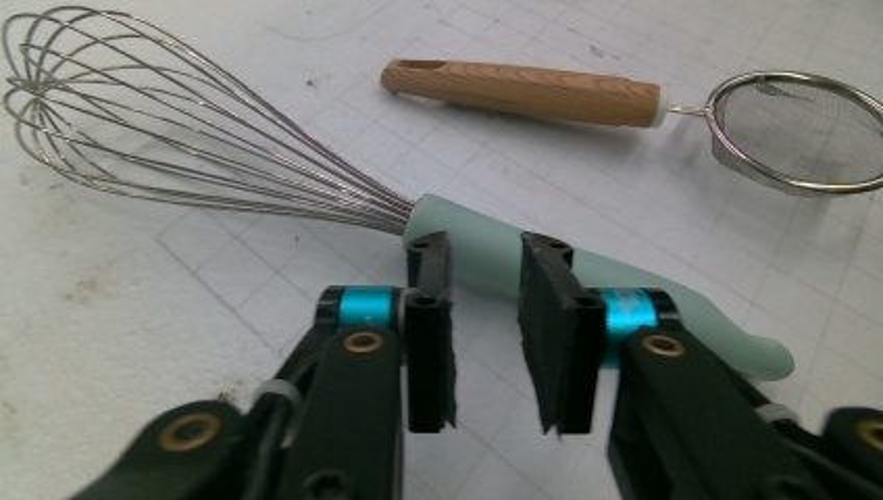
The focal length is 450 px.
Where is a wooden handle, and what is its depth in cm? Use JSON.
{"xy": [602, 98], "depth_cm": 18.2}
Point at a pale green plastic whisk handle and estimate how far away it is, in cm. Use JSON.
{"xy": [486, 240], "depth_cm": 14.5}
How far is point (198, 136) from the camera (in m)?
0.200
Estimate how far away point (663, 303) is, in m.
0.080
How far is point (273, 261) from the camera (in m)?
0.169
